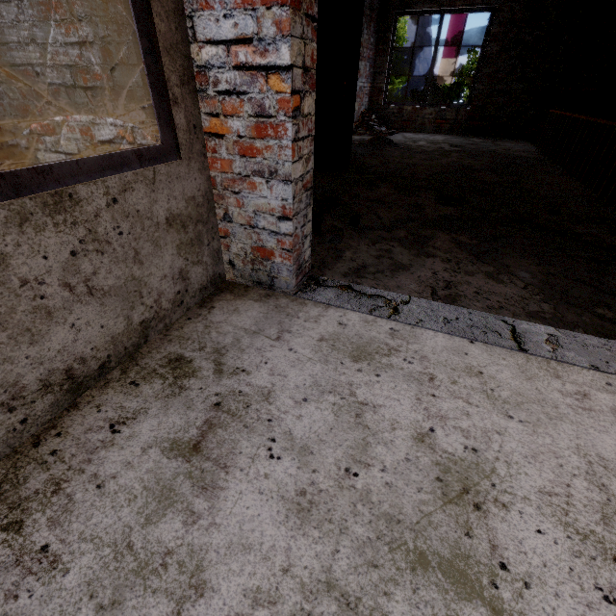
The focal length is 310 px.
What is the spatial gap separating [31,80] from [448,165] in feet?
19.0

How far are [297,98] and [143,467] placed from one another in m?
1.68

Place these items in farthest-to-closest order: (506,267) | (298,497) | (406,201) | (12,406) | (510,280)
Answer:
(406,201), (506,267), (510,280), (12,406), (298,497)

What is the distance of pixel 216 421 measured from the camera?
125 centimetres

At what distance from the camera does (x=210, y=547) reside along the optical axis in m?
0.91

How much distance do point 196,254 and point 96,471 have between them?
1.15 metres

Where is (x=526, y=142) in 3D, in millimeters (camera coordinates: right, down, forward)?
(5906, -4472, 8344)

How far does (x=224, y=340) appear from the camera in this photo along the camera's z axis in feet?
5.41

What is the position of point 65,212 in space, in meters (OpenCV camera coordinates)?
(-0.87, -0.35, 1.11)

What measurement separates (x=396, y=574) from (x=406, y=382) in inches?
28.6

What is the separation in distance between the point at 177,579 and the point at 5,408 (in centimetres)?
84

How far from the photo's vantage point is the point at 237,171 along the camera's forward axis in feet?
5.53

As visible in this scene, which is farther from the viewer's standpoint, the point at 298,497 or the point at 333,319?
the point at 333,319

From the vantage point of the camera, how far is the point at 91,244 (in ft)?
4.03

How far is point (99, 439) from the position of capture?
46.3 inches

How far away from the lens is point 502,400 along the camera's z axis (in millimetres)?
1359

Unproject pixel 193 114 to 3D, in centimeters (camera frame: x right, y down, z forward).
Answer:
(-57, -98, 155)

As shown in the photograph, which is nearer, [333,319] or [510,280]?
[333,319]

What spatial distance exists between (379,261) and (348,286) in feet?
1.57

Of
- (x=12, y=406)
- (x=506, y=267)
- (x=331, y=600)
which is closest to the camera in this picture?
(x=331, y=600)

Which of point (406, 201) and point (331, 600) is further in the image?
point (406, 201)

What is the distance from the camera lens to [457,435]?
4.00 feet

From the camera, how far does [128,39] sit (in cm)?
153
